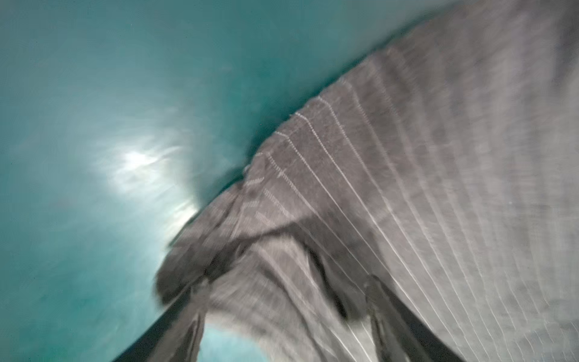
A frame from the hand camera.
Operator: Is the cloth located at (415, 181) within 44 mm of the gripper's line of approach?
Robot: No.
